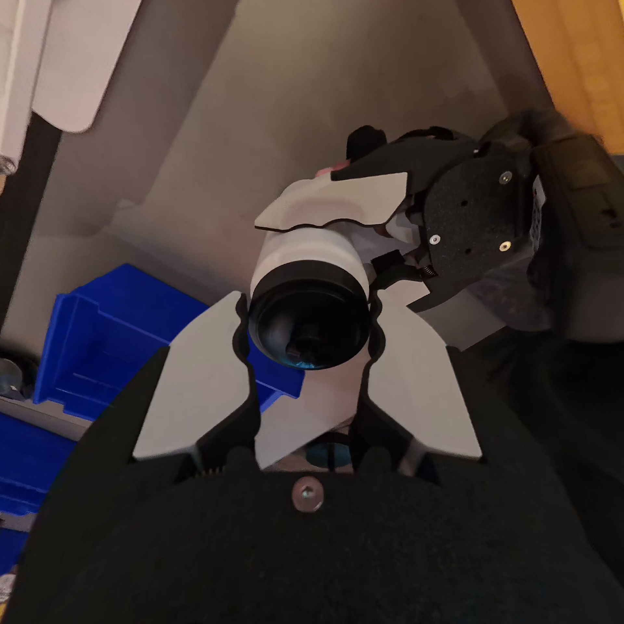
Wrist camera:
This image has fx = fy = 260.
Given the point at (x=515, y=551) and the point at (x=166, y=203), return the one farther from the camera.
the point at (x=166, y=203)
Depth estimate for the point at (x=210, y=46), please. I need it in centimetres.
Looks like 22.5 centimetres.
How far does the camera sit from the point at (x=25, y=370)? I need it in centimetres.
It's 42.0 centimetres away.
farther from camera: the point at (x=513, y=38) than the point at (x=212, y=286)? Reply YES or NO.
NO
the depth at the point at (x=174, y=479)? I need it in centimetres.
It's 5.5 centimetres away.
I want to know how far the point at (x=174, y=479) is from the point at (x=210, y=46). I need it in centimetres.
I'd say 31.9 centimetres.
